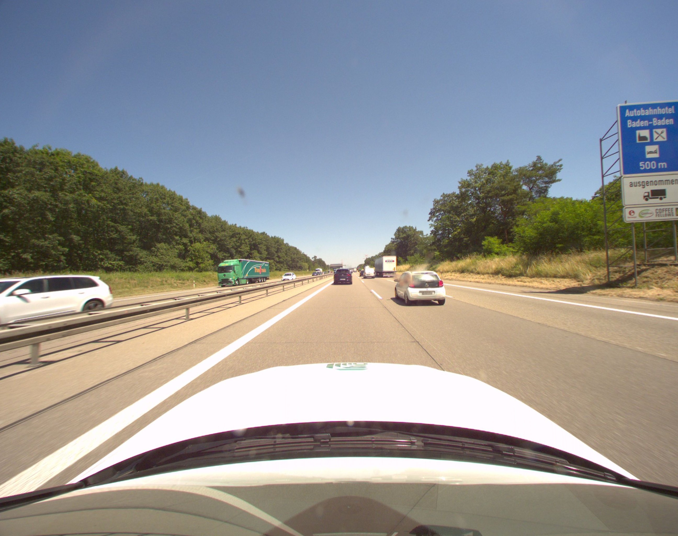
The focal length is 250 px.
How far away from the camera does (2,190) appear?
3132cm

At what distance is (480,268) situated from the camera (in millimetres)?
30050

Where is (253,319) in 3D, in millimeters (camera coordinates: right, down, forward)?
(-2899, 1678, 8142)

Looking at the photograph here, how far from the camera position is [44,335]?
4.19 metres

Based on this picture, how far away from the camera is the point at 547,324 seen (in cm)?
663

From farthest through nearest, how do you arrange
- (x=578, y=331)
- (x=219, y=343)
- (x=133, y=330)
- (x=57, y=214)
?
(x=57, y=214), (x=133, y=330), (x=578, y=331), (x=219, y=343)

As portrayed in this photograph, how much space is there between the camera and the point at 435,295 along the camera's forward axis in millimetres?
9291

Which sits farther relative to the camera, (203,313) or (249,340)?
(203,313)

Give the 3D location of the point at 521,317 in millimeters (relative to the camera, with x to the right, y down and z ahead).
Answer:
(5314, 1514, 7598)

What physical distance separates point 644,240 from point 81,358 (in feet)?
85.7

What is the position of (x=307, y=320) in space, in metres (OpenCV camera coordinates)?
(-1.11, 1.64, 7.77)

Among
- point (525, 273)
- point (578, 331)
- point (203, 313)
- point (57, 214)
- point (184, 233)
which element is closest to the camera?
point (578, 331)

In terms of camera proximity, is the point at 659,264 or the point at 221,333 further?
the point at 659,264

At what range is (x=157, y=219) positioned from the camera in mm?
51104

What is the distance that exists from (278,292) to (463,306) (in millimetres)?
12525

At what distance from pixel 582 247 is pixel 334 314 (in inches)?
851

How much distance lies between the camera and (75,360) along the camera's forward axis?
4606mm

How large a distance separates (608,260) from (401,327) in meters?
15.3

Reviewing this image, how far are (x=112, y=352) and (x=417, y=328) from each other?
6593 mm

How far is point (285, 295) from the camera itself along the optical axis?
16293mm

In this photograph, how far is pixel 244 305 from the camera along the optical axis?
11793 millimetres

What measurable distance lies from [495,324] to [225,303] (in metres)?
11.5

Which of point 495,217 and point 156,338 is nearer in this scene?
point 156,338
